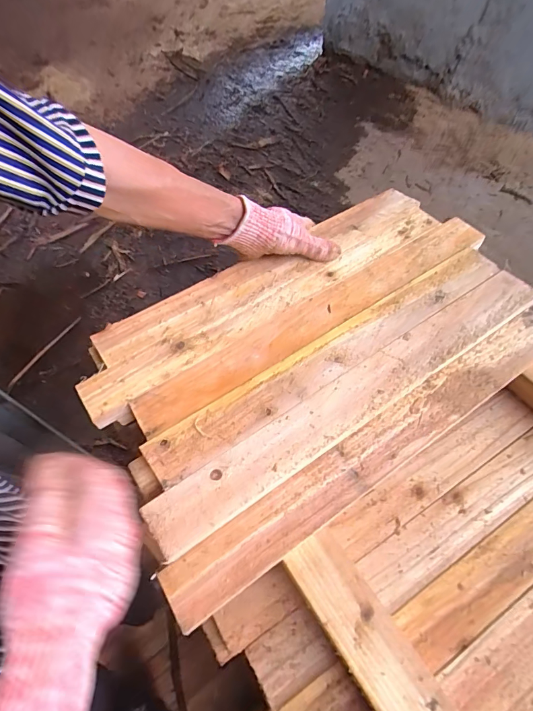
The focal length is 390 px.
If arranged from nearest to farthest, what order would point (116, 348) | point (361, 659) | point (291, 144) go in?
point (361, 659)
point (116, 348)
point (291, 144)

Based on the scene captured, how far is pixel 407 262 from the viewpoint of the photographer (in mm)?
498

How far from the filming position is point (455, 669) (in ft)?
1.121

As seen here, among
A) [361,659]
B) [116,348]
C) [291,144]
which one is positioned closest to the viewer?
[361,659]

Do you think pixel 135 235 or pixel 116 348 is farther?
pixel 135 235

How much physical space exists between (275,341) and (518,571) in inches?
13.02

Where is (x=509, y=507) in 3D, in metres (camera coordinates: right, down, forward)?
(0.256, 0.160, 0.409)

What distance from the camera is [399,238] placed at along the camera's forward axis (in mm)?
524

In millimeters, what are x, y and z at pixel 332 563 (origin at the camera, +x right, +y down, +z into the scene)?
(60, 190, 353)

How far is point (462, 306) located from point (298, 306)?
19.0 cm

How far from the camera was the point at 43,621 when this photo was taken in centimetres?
22.1

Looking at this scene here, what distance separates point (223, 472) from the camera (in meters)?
0.360

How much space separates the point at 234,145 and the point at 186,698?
2.797 metres

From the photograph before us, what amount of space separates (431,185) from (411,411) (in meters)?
2.082

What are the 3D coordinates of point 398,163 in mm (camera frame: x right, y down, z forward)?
(706, -1027, 2083)

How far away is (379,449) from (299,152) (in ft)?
7.927

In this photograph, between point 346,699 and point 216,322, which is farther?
point 216,322

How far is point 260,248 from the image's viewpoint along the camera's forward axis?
1.511 feet

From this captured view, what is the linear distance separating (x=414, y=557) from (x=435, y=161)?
226.6 centimetres

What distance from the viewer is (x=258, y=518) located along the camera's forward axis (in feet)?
1.173

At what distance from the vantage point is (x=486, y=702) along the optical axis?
0.330 meters

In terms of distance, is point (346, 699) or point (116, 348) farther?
point (116, 348)

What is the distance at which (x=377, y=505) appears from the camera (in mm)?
415
